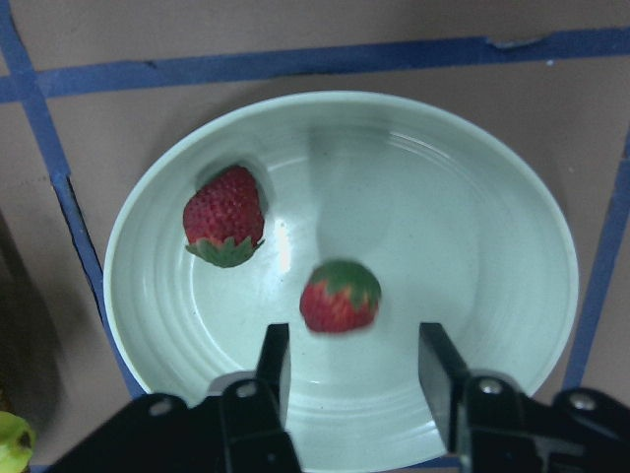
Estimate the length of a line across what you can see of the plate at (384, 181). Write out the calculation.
Physical span ≈ 18.8 cm
Opposite edges: (145, 175), (546, 376)
Span in pixels = √((546 - 145)² + (376 - 175)²) = 449 px
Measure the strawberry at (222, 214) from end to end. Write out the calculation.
Physical span ≈ 3.5 cm
Opposite edges: (217, 176), (229, 267)
Span in pixels = √((229 - 217)² + (267 - 176)²) = 92 px
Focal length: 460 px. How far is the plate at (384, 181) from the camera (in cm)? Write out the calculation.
Depth = focal length × physical span / span in pixels = 460 × 18.8 / 449 = 19.3 cm
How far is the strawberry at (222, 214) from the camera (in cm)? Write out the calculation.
Depth = focal length × physical span / span in pixels = 460 × 3.5 / 92 = 17.5 cm
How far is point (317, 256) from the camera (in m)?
0.20
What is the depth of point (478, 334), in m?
0.22
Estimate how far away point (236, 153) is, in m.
0.17
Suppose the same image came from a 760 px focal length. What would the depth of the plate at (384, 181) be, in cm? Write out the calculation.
Depth = focal length × physical span / span in pixels = 760 × 18.8 / 449 = 31.8 cm
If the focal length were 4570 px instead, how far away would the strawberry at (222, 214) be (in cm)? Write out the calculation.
Depth = focal length × physical span / span in pixels = 4570 × 3.5 / 92 = 173.9 cm
